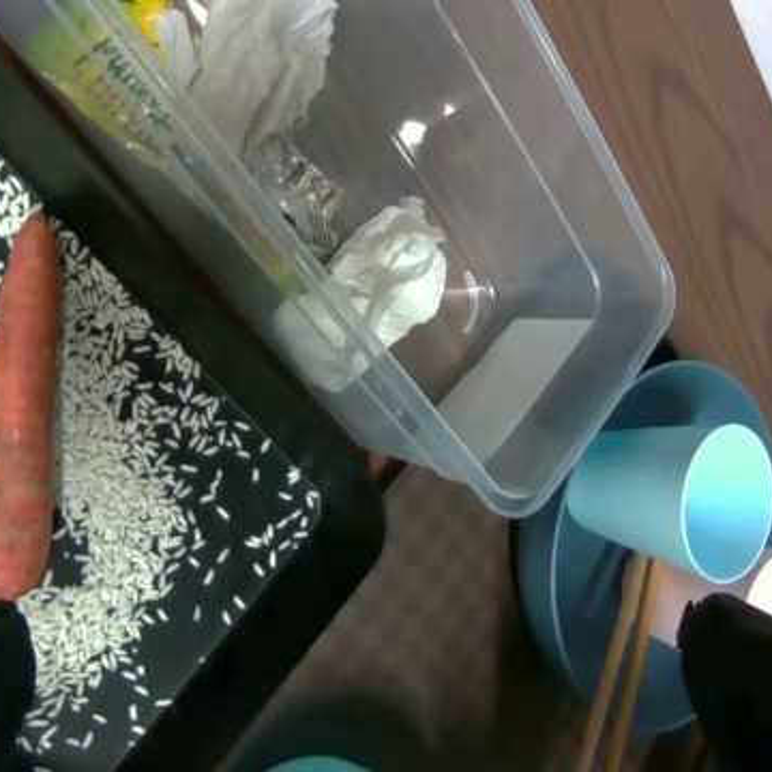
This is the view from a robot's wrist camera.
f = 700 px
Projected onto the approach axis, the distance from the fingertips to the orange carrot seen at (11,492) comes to 11.7 cm.
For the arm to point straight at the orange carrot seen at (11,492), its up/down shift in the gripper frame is 5.8 cm down.
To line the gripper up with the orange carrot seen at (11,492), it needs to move 11.1 cm left.
